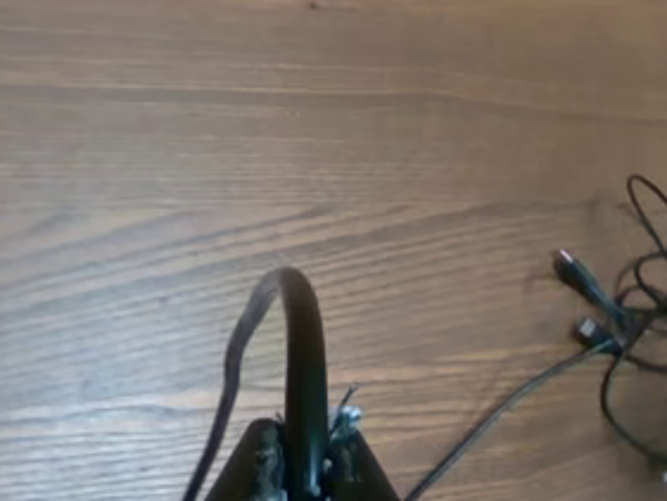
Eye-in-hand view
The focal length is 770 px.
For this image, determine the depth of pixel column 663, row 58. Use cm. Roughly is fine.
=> 82
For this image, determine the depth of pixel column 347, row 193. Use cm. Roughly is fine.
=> 58
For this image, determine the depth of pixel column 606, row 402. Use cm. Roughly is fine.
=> 63
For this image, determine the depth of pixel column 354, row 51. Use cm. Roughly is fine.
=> 63
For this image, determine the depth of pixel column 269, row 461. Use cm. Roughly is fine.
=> 8
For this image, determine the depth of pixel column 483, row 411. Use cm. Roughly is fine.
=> 57
